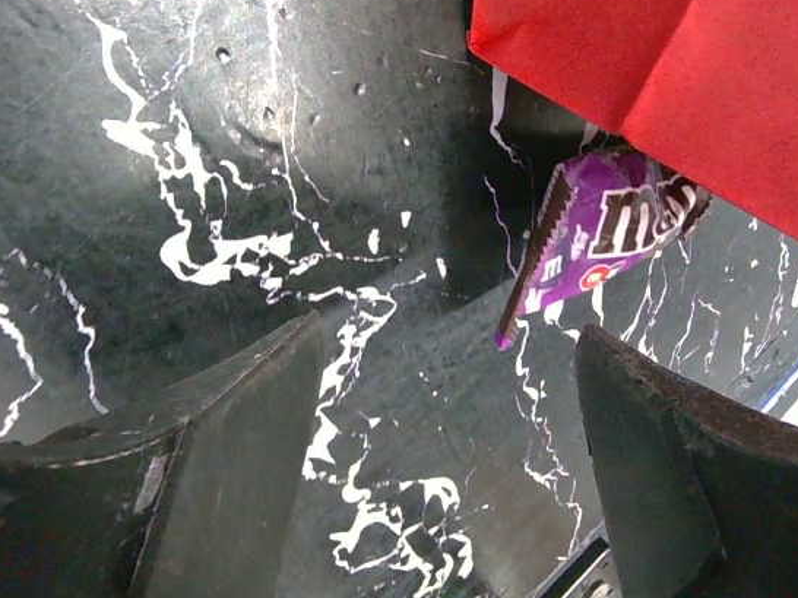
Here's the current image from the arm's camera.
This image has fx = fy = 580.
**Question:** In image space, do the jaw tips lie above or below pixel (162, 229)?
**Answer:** Below

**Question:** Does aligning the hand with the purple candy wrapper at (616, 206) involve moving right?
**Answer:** Yes

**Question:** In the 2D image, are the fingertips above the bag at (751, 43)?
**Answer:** No

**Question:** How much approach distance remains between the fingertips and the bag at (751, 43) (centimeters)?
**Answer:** 2.5

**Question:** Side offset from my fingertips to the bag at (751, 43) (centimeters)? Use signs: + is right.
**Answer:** 6.1

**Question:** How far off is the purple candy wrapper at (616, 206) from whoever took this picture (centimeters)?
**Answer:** 17.9

